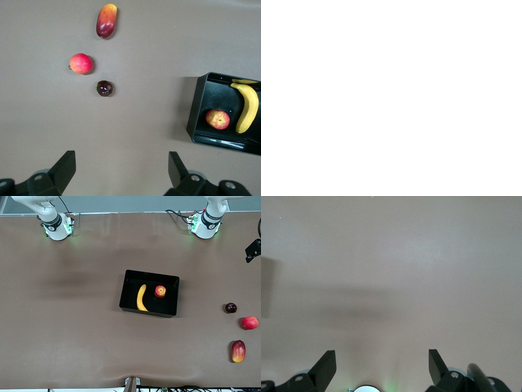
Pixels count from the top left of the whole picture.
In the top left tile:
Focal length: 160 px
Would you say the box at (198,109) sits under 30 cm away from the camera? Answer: Nope.
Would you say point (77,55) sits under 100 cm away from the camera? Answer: Yep.
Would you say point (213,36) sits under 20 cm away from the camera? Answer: Nope.
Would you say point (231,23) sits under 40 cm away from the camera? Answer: Nope.
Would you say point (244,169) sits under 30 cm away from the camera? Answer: Nope.
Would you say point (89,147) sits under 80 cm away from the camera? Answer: Yep.
